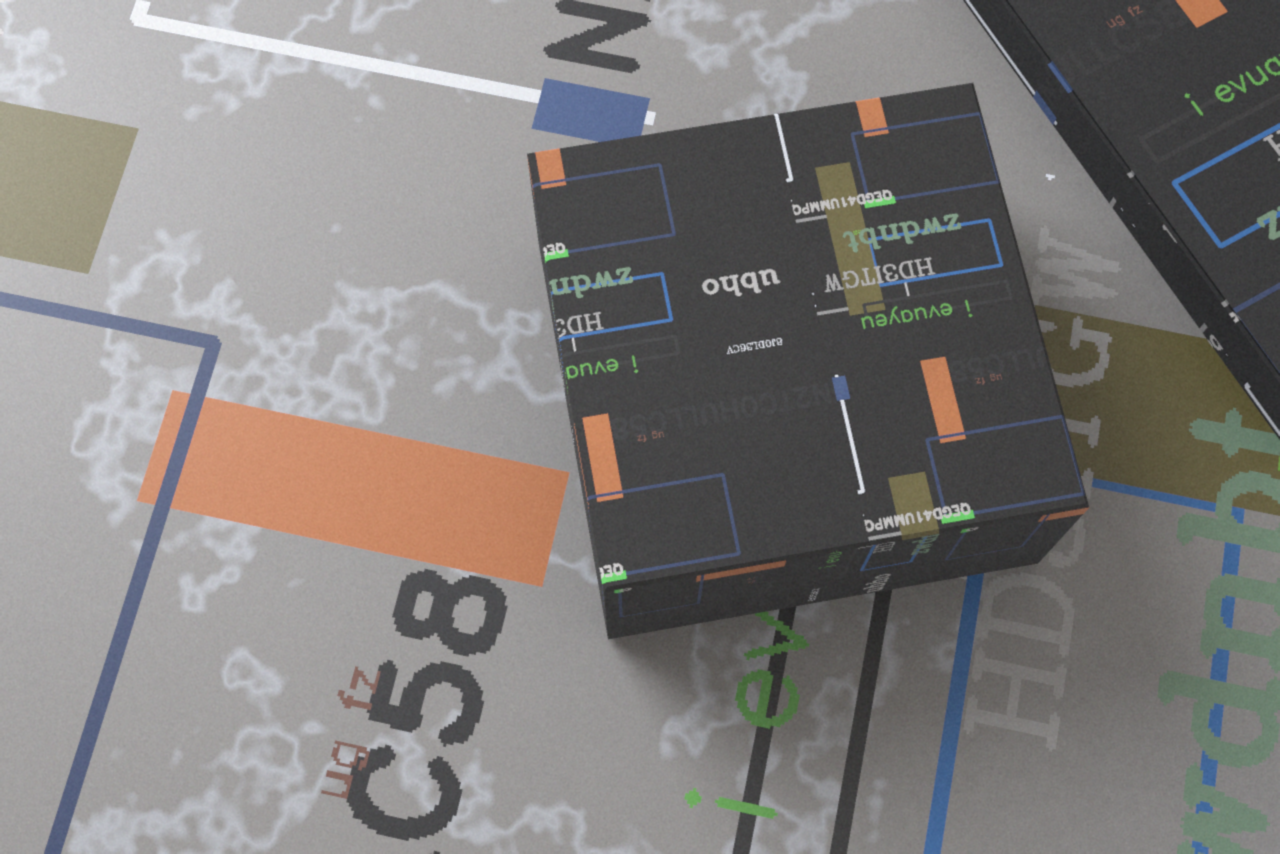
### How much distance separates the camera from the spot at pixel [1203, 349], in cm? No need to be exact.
41 centimetres

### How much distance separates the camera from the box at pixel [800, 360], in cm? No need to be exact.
35 centimetres

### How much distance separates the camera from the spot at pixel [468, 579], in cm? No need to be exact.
39 centimetres

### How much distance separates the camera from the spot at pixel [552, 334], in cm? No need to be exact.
41 centimetres

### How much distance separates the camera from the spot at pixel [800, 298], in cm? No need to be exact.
36 centimetres

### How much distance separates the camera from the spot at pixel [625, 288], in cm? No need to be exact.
36 centimetres

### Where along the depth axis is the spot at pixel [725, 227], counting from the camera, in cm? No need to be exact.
36 centimetres

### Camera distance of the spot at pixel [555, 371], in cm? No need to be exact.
41 centimetres

